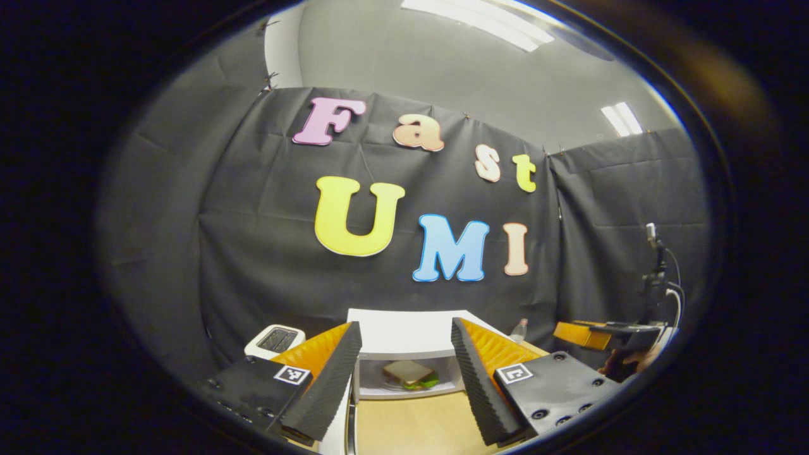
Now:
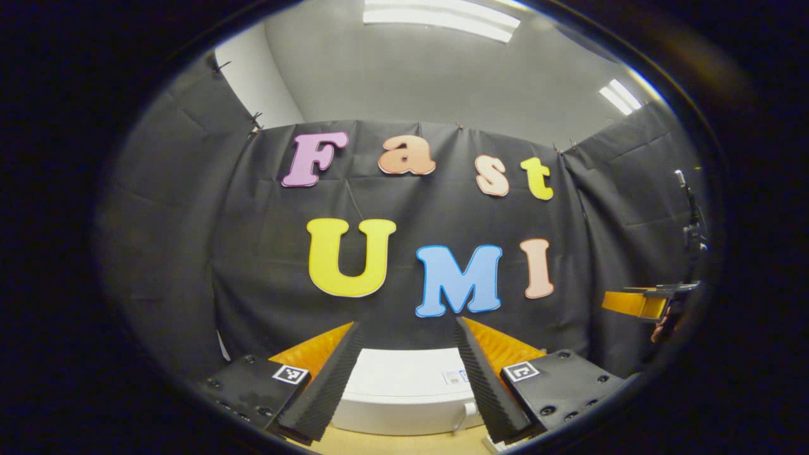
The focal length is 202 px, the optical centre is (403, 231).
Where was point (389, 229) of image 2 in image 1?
[398, 194]
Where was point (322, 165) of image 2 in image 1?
[337, 128]
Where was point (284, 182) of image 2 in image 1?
[295, 138]
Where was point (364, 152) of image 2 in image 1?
[380, 123]
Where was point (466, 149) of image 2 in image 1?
[470, 136]
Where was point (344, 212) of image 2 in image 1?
[356, 174]
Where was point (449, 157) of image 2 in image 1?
[455, 140]
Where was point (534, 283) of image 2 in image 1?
[512, 261]
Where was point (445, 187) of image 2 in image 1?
[449, 165]
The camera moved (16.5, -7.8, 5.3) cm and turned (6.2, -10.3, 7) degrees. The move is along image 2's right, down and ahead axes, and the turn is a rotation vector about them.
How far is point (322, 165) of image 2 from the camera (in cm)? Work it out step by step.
Match in image 1: (337, 128)
Lens distortion: too large to triangulate
Depth ≈ 85.6 cm
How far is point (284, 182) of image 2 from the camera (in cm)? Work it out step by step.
Match in image 1: (295, 138)
Lens distortion: too large to triangulate
Depth ≈ 81.3 cm
